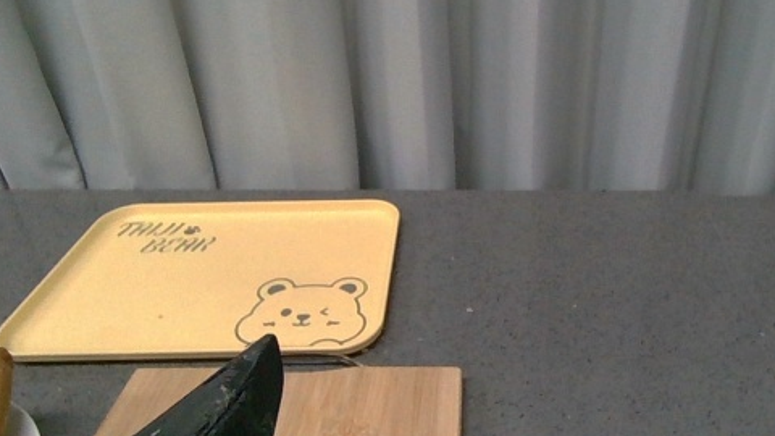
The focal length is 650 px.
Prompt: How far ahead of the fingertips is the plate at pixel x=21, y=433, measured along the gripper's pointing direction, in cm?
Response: Approximately 20.3 cm.

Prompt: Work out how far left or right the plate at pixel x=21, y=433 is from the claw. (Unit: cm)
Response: 30.2 cm to the left.

